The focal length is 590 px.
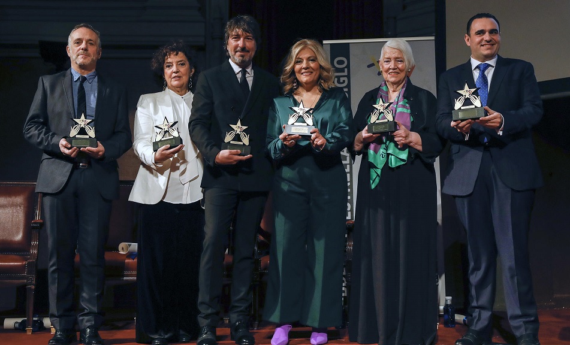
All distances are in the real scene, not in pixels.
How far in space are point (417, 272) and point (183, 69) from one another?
1.83 meters

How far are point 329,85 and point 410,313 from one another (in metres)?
1.38

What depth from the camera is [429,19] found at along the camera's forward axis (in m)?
5.17

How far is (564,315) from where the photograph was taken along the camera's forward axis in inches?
174

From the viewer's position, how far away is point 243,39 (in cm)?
341

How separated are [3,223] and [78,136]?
64.9 inches

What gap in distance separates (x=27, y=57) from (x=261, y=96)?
2.95m

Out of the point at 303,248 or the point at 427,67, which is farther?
the point at 427,67

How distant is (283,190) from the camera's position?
11.0 feet

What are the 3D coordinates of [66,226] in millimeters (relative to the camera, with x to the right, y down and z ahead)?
(-1244, 305, 3338)

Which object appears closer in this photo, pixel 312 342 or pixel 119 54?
pixel 312 342

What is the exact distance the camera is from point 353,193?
4758mm

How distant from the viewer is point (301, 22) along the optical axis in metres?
5.64

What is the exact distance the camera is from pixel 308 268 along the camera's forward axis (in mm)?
3365

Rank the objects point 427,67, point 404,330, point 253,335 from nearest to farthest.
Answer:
1. point 404,330
2. point 253,335
3. point 427,67

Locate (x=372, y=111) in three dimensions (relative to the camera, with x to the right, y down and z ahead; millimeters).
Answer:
(483, -336, 3242)

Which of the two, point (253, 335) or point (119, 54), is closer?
point (253, 335)

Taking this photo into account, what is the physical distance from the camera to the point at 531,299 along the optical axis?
10.2 feet

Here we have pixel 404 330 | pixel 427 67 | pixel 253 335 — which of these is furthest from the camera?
pixel 427 67

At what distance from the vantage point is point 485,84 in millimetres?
3316

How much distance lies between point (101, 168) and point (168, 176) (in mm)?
389

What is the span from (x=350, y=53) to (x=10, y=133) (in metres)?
3.09

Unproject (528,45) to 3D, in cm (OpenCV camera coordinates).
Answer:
(186, -97, 447)
